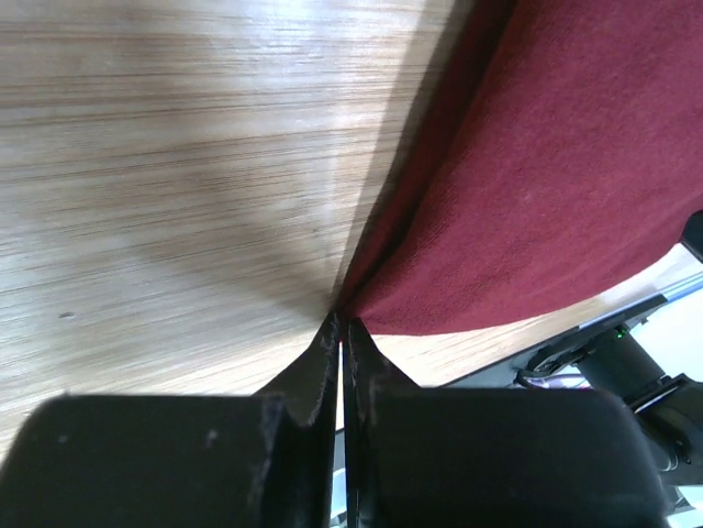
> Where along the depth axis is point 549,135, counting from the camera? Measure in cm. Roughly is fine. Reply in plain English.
Point 549,135 is at a depth of 11 centimeters.
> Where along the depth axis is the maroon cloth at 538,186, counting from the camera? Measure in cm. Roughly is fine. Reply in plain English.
The maroon cloth at 538,186 is at a depth of 13 centimeters.
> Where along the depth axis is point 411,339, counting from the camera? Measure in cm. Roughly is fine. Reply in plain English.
Point 411,339 is at a depth of 21 centimeters.
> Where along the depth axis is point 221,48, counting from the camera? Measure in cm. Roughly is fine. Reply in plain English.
Point 221,48 is at a depth of 6 centimeters.
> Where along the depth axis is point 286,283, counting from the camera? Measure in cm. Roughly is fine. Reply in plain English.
Point 286,283 is at a depth of 12 centimeters.
